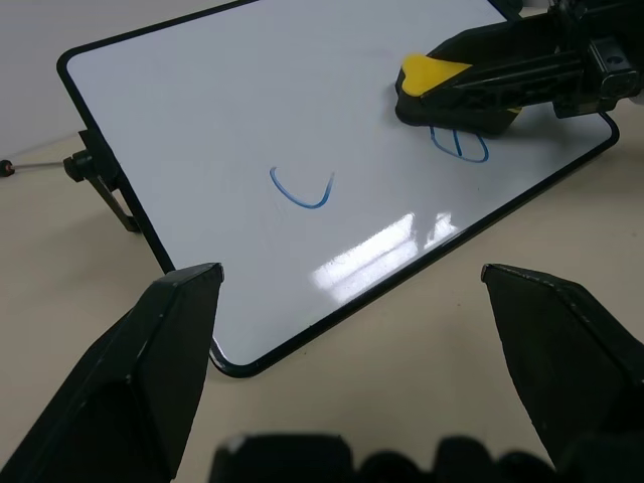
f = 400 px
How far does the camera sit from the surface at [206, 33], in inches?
Around 9.4 inches.
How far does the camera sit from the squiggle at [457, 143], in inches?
Around 9.2 inches.
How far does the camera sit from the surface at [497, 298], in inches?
Around 3.9 inches.
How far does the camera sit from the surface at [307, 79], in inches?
Around 9.3 inches.
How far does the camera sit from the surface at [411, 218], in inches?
Around 8.3 inches.
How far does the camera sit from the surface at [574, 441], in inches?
Around 2.7 inches.
